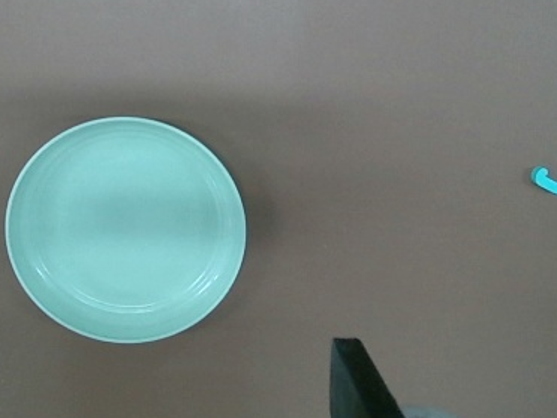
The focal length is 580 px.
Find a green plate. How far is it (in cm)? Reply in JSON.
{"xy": [128, 219], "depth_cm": 49.9}
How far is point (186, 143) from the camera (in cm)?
47.5
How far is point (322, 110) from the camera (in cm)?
48.8
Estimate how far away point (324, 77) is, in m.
0.48
